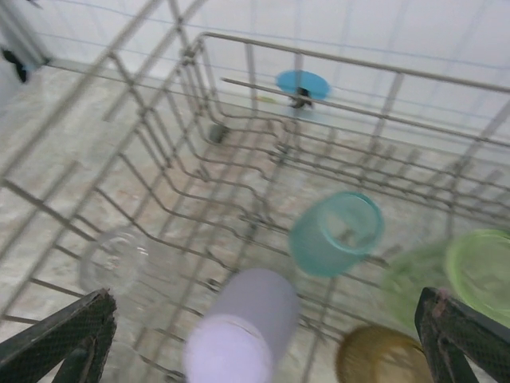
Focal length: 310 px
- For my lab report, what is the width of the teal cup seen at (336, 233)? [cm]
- 6.0 cm
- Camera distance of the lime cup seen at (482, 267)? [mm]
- 199 mm
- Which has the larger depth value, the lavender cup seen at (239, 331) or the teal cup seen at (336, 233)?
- The teal cup
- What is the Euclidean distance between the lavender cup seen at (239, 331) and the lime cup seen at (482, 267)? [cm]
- 16.3 cm
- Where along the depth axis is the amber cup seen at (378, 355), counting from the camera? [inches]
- 8.9 in
